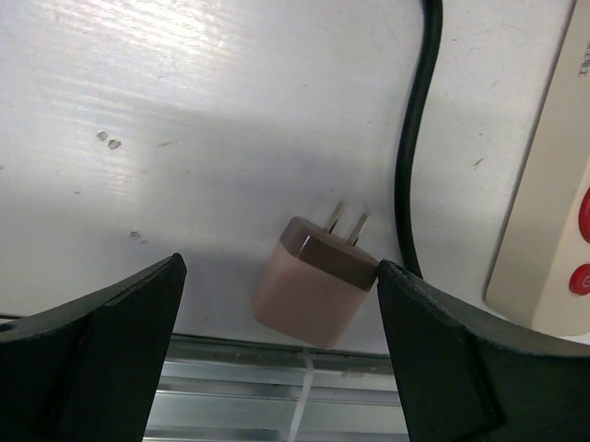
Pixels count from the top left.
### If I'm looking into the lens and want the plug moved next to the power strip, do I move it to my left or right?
left

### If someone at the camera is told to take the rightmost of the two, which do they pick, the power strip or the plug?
the power strip

